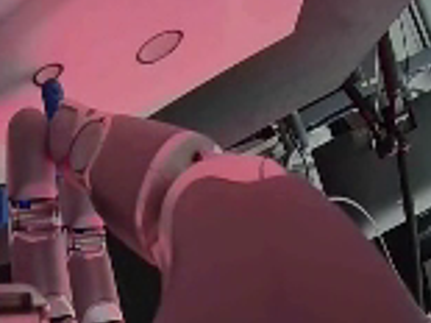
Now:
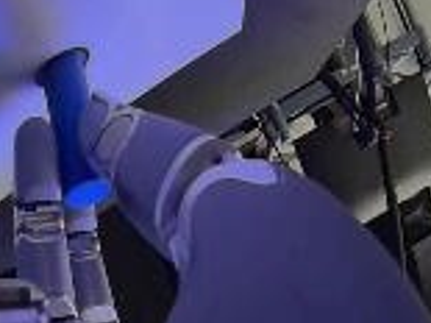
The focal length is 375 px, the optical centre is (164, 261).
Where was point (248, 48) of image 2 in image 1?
[291, 53]
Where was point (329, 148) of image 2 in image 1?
[346, 160]
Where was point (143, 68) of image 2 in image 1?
[211, 59]
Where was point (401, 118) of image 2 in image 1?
[418, 133]
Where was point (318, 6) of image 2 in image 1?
[355, 18]
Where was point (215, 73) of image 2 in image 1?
[260, 74]
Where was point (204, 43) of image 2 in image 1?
[261, 43]
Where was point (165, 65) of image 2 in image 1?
[226, 60]
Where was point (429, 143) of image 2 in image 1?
out of view
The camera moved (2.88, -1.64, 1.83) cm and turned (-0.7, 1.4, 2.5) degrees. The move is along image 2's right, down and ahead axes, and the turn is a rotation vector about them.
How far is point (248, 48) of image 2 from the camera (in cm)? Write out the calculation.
Match in image 1: (291, 53)
Lens distortion: too large to triangulate
Estimated depth ≈ 27.6 cm
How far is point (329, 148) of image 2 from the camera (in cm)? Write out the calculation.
Match in image 1: (346, 160)
Lens distortion: too large to triangulate
Estimated depth ≈ 132.7 cm
